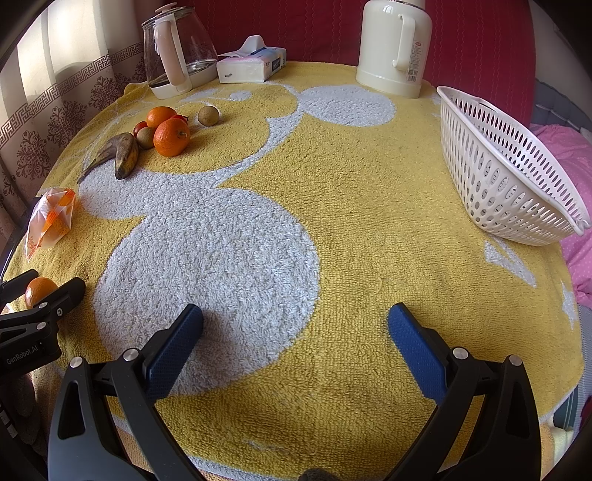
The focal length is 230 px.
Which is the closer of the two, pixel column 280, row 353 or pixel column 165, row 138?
It looks like pixel column 280, row 353 is nearer.
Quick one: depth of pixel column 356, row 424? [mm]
I'd estimate 75 mm.
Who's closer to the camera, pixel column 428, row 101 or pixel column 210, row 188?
Pixel column 210, row 188 is the nearer one.
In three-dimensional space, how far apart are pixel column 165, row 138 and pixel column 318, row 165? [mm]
About 144 mm apart.
